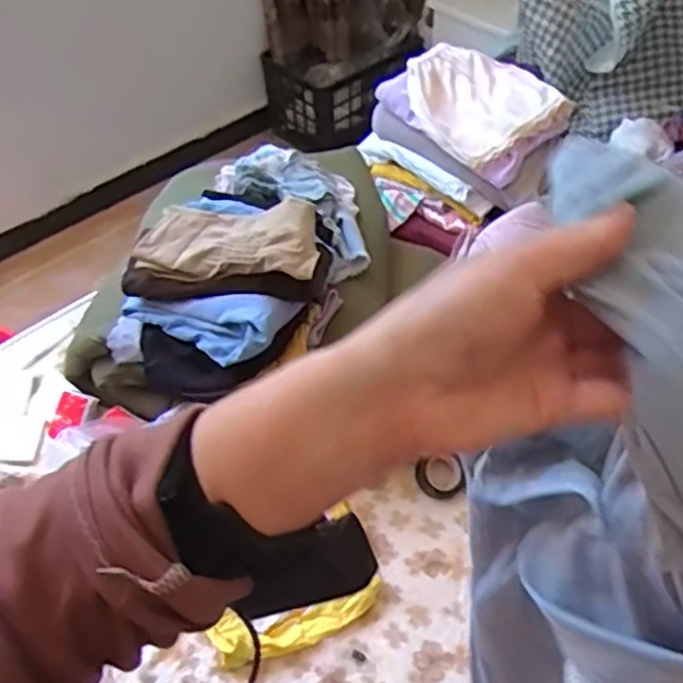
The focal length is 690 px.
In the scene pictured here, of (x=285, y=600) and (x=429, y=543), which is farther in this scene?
(x=429, y=543)

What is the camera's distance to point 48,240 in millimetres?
1941

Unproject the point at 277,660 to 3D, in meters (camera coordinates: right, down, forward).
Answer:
(-0.077, 0.385, 0.823)

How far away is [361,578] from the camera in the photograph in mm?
313

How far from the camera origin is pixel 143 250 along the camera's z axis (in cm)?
91.4

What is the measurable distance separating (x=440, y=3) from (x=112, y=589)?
6.937 feet

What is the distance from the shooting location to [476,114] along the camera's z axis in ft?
4.058

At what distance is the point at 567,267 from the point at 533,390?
0.053 metres

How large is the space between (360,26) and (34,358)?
1.668 metres

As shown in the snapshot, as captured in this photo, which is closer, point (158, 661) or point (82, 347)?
point (158, 661)

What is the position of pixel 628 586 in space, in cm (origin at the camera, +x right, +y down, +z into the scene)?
(17.3, 14.8, 41.4)

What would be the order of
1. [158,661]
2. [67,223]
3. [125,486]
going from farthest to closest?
[67,223] → [158,661] → [125,486]

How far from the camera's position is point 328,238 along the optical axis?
1036mm

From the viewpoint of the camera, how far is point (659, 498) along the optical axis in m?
0.278

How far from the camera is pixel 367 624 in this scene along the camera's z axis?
2.806 ft

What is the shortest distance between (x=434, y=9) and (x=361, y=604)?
1.830 m

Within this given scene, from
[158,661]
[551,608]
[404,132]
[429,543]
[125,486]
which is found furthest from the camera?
[404,132]

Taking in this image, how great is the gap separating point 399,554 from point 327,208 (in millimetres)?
516

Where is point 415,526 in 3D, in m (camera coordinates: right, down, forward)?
(0.102, 0.257, 0.954)

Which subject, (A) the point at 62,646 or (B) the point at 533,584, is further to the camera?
(B) the point at 533,584

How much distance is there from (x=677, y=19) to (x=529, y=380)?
1.177 meters

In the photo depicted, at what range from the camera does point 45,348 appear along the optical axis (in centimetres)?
116.7

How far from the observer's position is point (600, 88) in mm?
1325
